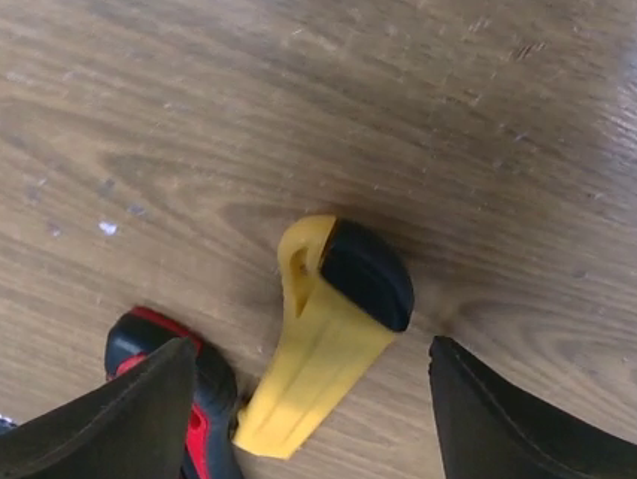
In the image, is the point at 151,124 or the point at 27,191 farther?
the point at 27,191

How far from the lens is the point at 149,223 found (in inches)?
5.86

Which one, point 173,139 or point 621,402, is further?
point 621,402

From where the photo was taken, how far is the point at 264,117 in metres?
0.12

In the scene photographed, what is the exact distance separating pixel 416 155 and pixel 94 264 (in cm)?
10.1

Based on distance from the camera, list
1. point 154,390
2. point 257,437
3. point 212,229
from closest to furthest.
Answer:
point 154,390 → point 212,229 → point 257,437

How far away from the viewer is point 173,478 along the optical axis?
127mm

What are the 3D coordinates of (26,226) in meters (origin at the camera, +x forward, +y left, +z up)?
(0.163, 0.080, 0.004)

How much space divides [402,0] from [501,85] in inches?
0.87

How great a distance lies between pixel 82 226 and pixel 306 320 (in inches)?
2.60

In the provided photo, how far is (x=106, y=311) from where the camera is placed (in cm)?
18.2

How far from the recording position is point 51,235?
6.42 inches

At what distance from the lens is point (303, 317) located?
138mm

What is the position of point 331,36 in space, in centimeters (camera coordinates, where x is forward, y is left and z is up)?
(10.3, -0.2, 3.5)

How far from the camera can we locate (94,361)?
207 mm

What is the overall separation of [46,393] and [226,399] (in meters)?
0.10

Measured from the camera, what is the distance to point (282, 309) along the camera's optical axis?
0.521ft

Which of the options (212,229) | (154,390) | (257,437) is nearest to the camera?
(154,390)

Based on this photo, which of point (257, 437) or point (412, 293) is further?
point (257, 437)

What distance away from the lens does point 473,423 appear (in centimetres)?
10.3

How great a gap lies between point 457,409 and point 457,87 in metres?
0.06

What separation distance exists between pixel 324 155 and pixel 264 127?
13mm

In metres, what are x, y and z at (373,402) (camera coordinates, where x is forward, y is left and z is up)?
(0.179, -0.017, -0.051)
